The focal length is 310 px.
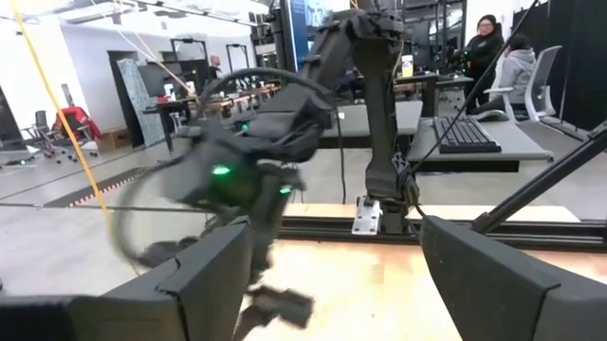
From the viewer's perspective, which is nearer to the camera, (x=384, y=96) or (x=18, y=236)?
(x=384, y=96)

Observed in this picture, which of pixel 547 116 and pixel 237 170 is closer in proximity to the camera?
pixel 237 170

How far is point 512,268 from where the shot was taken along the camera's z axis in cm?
6.6

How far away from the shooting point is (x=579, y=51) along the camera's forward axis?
3.125 metres

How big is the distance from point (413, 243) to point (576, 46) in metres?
3.915

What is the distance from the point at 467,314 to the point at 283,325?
1.356 feet

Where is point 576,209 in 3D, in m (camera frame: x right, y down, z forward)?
(1.905, 0.257, 2.139)

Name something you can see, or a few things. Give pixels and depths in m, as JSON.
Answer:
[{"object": "keyboard", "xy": [463, 134], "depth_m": 0.954}]

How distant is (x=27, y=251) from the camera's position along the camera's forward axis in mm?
2574

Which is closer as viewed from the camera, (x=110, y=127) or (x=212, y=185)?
(x=212, y=185)

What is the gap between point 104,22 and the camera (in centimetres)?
513.0

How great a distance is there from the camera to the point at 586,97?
3.135 m

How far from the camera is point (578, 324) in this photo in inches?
2.02

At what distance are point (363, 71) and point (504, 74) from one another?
3.379 metres

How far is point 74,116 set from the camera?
5.266 metres

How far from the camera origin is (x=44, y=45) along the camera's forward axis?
4889mm

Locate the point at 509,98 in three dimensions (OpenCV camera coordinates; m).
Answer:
(2.097, -0.777, 3.127)

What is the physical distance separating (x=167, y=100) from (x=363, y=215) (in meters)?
4.111
